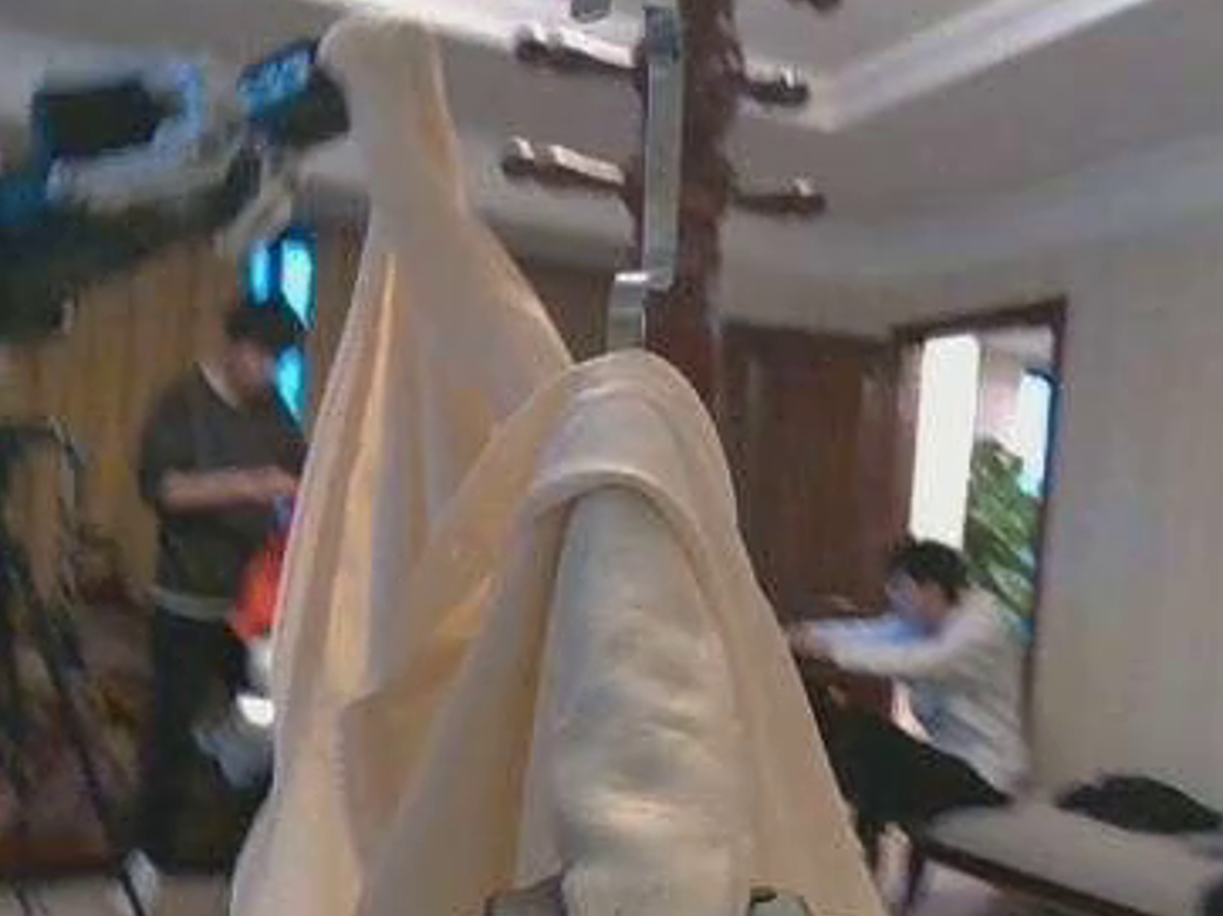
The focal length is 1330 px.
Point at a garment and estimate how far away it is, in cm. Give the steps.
Location: (961, 674)
Opposite edges: (913, 710), (999, 607)
Size in the image = sqrt((999 - 913)^2 + (710 - 607)^2) = 134 px
True size ≈ 40.3 cm
Depth = focal length * true size / size in the image = 1330 * 40.3 / 134 = 400.0 cm
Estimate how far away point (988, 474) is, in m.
5.024
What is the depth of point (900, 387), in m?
5.382
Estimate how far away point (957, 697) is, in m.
3.948
